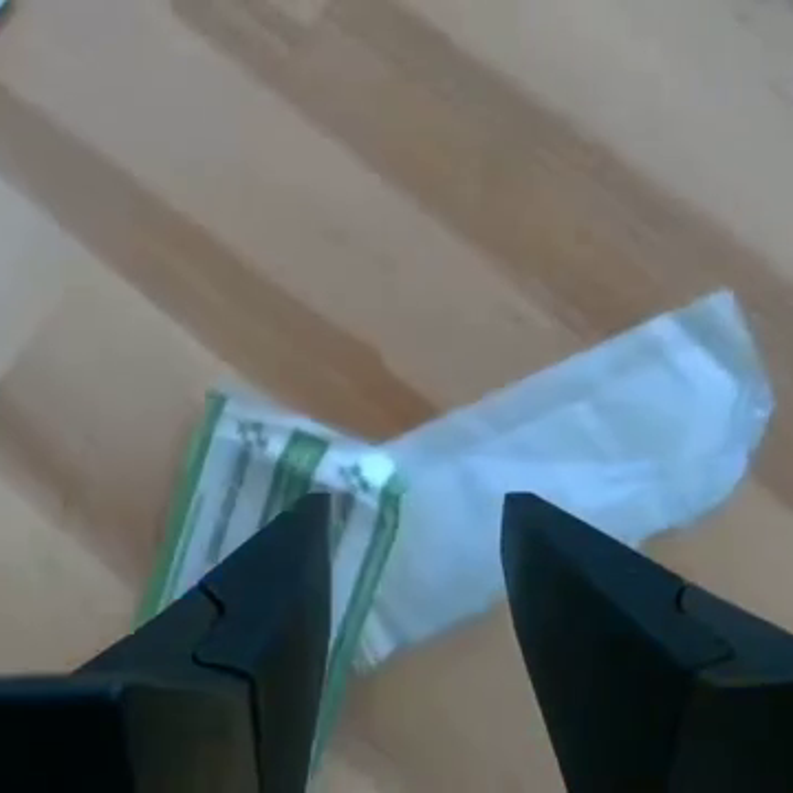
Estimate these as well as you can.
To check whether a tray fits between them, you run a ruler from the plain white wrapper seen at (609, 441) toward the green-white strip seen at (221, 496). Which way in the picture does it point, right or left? Left.
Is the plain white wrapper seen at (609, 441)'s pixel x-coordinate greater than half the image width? Yes.
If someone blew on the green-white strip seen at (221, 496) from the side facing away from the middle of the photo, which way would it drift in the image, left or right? Right.
